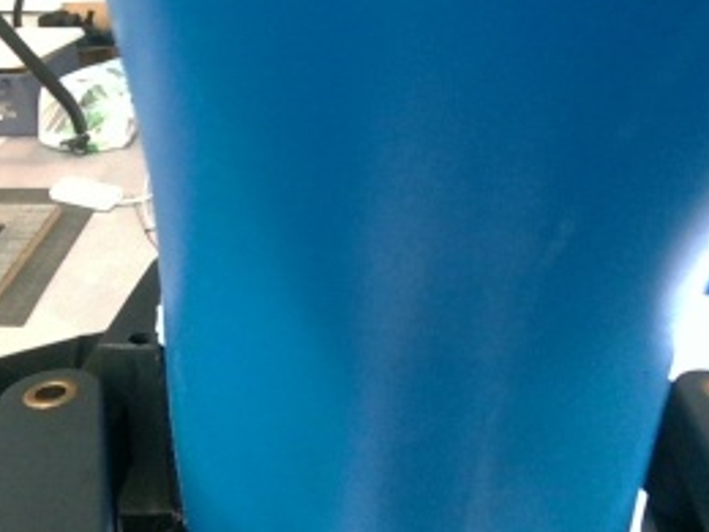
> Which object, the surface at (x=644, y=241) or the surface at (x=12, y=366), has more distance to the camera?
The surface at (x=12, y=366).
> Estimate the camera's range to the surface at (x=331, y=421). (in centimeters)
5.7 centimetres.
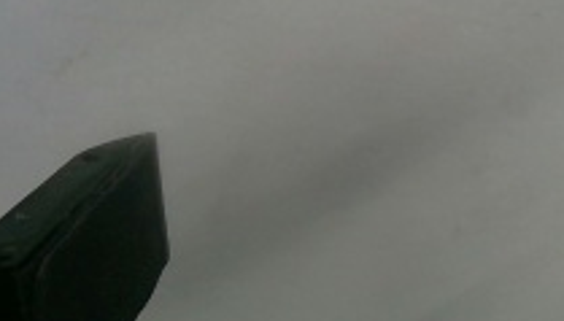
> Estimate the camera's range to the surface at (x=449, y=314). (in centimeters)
16.3 centimetres.
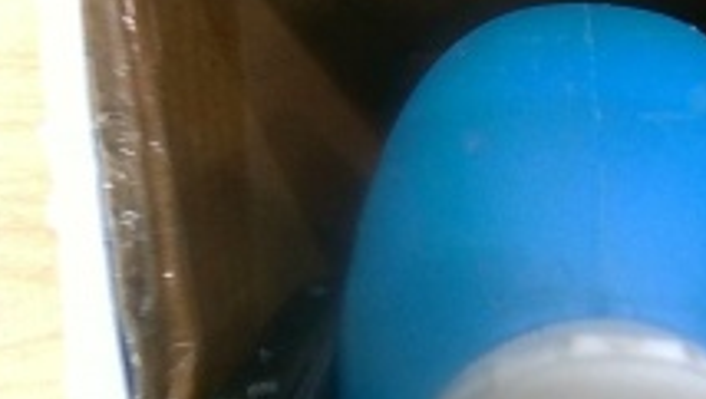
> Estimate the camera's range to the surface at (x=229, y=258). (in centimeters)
8.3 centimetres.
